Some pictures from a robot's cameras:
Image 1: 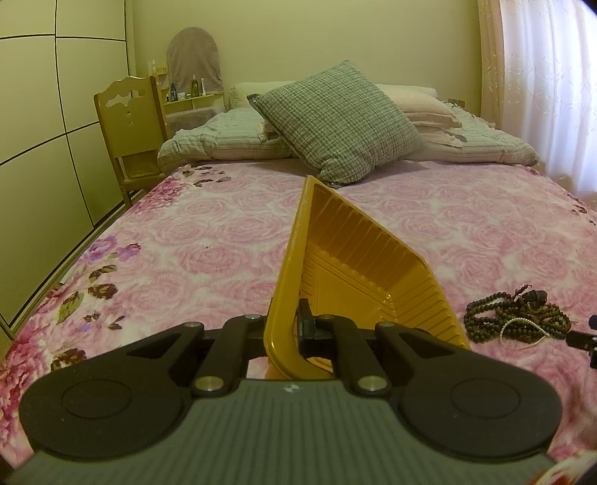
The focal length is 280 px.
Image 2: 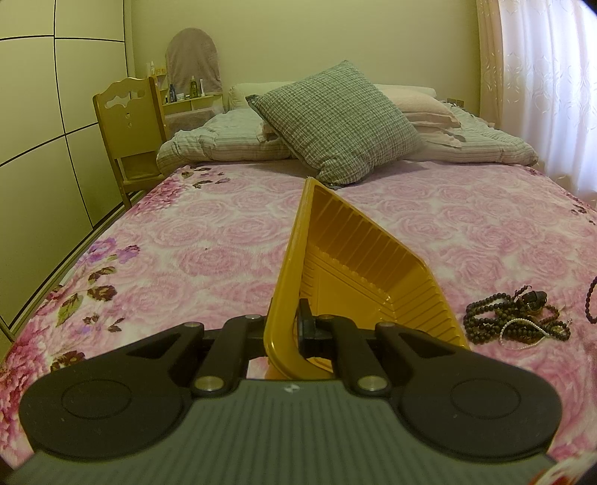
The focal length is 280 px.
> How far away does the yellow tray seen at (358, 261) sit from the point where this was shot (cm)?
35.6
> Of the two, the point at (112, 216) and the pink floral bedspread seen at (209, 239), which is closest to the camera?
pink floral bedspread seen at (209, 239)
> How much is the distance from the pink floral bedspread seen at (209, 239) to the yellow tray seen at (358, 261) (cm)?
28.3
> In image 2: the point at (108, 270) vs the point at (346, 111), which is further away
point at (346, 111)
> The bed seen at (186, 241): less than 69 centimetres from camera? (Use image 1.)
yes
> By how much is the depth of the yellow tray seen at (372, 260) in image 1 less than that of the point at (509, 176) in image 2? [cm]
41.4
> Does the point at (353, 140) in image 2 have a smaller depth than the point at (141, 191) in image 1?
yes
